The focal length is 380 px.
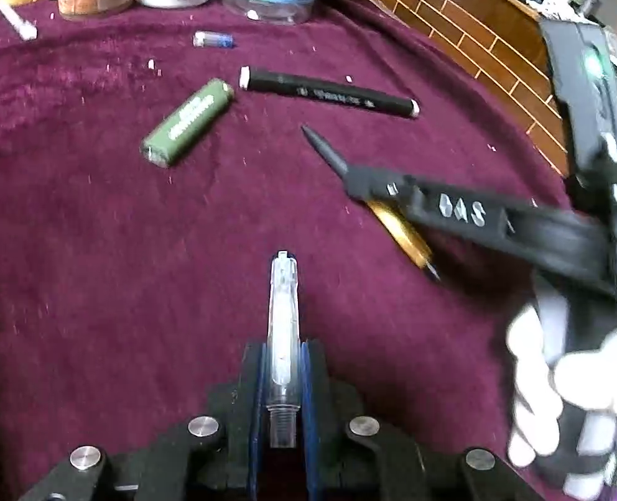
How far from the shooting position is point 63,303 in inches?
5.63

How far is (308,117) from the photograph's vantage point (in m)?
0.263

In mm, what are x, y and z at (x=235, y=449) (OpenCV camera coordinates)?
(-15, 42, 72)

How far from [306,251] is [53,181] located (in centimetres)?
14.6

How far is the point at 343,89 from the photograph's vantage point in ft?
0.911

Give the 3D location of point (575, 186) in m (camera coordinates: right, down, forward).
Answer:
(0.096, -0.023, 0.112)

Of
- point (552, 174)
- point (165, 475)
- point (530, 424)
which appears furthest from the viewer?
point (552, 174)

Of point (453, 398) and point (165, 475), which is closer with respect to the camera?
point (165, 475)

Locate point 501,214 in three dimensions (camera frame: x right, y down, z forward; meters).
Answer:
(0.066, -0.012, 0.118)

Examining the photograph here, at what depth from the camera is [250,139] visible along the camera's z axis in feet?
0.761

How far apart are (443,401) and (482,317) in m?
0.063

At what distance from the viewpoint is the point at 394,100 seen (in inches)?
11.48

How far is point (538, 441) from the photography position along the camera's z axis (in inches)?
5.62

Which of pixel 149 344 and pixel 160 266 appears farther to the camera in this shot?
pixel 160 266

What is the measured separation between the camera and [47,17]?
0.261m

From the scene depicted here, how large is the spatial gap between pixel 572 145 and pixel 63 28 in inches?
15.34

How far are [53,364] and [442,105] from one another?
0.371 metres

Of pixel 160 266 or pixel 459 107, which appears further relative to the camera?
pixel 459 107

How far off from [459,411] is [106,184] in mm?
221

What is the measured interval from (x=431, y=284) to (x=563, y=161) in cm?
79.4

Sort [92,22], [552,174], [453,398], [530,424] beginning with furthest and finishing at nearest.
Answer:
1. [552,174]
2. [92,22]
3. [453,398]
4. [530,424]

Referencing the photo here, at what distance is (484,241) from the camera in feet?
0.403

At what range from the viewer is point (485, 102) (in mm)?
332
